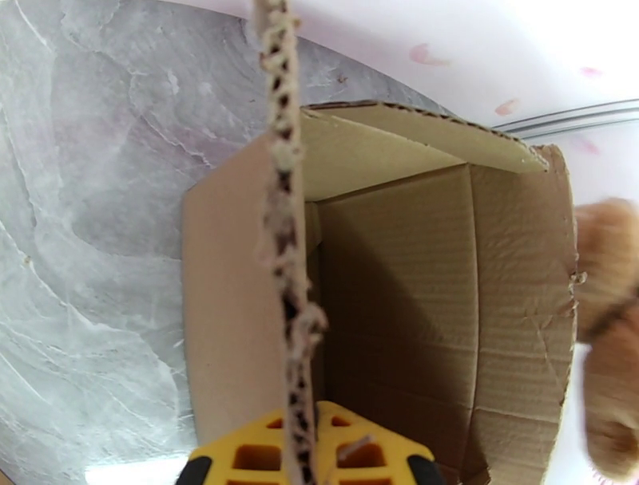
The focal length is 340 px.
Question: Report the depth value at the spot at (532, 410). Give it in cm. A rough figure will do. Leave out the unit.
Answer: 14

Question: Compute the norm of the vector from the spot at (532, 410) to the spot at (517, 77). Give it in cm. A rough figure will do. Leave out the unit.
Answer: 46

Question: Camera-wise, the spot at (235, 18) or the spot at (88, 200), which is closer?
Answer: spot at (88, 200)

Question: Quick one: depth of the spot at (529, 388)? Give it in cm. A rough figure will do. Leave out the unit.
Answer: 15

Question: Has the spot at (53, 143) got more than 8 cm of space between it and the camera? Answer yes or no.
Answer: yes

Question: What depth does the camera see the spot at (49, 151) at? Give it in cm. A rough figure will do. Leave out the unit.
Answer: 18

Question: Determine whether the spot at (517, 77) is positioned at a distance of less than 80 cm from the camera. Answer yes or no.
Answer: yes

